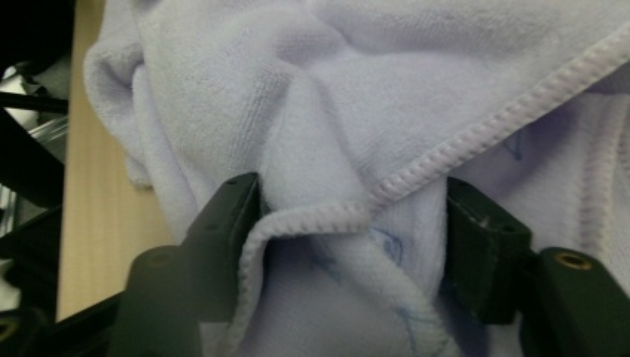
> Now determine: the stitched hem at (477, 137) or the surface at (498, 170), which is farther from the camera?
The surface at (498, 170) lies farther out.
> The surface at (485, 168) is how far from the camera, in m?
Roughly 0.097 metres from the viewpoint.
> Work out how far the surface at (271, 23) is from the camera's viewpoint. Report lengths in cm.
About 10.1 centimetres.
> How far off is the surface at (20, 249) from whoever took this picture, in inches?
Somewhere near 9.7 inches.
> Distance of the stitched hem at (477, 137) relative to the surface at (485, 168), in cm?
About 2.6 centimetres apart.
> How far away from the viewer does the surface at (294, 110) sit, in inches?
It's 3.4 inches away.
